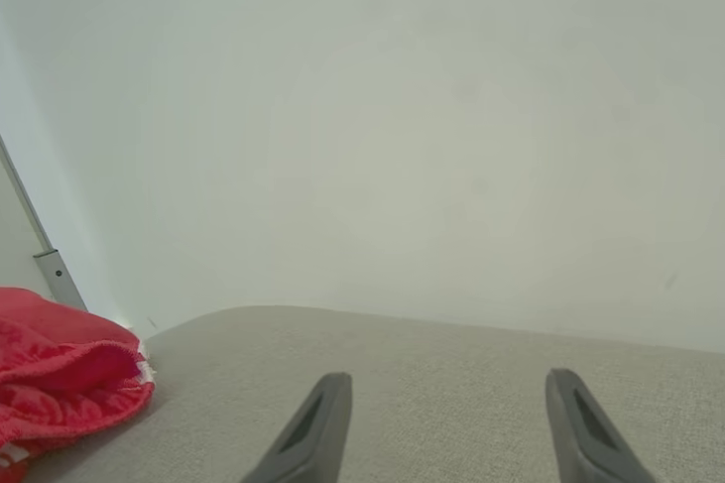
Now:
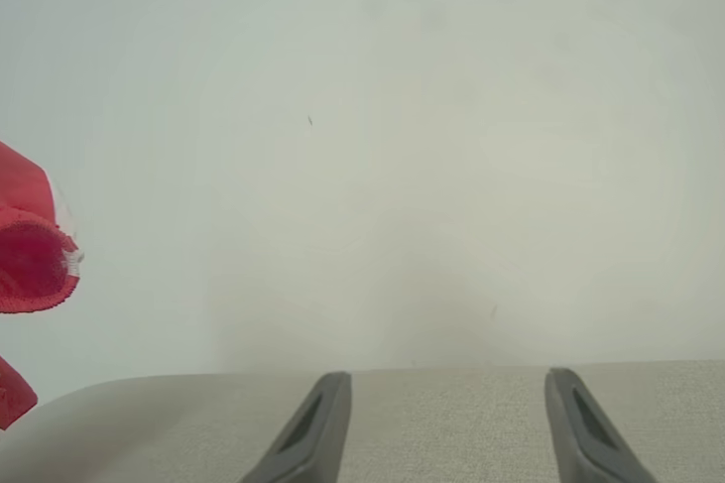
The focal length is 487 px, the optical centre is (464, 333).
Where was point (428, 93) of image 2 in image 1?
[635, 12]
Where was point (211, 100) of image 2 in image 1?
[381, 19]
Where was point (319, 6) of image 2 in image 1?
out of view
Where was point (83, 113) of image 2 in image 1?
[253, 32]
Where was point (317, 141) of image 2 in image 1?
[490, 68]
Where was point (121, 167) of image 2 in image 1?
[283, 90]
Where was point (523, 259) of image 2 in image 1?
[718, 228]
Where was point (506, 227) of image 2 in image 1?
[704, 187]
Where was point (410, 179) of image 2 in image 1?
[592, 118]
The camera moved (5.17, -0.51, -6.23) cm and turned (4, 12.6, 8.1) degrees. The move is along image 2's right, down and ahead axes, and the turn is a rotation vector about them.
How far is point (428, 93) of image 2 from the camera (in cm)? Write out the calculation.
Same point in image 1: (635, 12)
Lens distortion: too large to triangulate
Estimated depth ≈ 51.3 cm
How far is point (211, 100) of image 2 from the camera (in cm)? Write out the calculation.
Same point in image 1: (381, 19)
Lens distortion: small
Without the rotation = (381, 19) rotated by (-4, -12.6, -8.1) degrees = (227, 67)
Shift in y = 67 - 100 = -33 px
Pixels from centre = 67 - 333 = -266 px
Depth = (focal length × move down - pixels from centre × move ahead) / shift = (487 × (-0.51) - (-266) × (-6.23)) / (-33) = (-248.37 - 1657.18) / (-33) = -1905.55 / (-33) = 57.7 cm
